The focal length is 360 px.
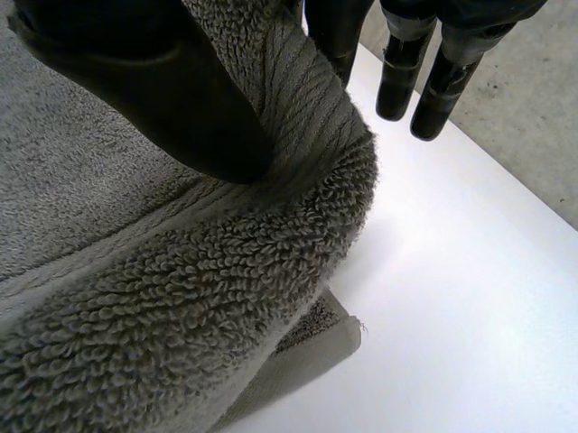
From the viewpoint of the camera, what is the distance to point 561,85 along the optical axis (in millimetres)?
486

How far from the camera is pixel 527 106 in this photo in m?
0.517

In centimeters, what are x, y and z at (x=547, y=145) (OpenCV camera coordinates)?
(38.2, -9.9, 51.4)

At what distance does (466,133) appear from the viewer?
57.9 centimetres

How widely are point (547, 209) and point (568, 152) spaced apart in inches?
3.32

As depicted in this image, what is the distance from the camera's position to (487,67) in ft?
1.755

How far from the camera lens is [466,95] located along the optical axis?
0.564 m

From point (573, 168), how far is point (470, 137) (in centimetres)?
14.5

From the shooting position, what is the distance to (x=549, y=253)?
1.366ft

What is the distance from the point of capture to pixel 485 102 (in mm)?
550

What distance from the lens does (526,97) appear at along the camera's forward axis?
1.691 ft

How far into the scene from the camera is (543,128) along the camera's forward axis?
20.16 inches

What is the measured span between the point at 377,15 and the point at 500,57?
218 millimetres

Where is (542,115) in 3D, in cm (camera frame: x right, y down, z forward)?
(37.0, -14.3, 50.8)

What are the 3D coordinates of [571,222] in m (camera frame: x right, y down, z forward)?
(0.421, 0.013, 0.519)
